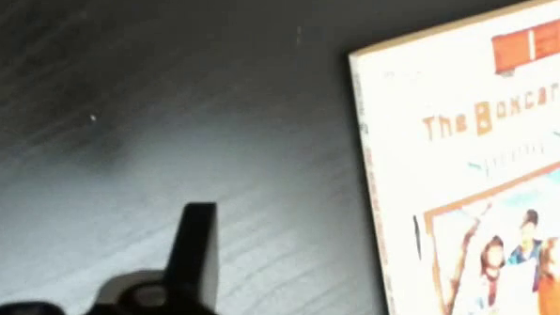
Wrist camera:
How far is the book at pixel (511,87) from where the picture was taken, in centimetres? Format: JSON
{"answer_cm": 24.2}
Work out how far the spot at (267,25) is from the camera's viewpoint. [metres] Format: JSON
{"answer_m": 0.203}
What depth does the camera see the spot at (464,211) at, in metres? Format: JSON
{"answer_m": 0.246}
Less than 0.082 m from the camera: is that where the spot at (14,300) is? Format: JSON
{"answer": false}
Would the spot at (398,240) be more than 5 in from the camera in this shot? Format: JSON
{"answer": true}
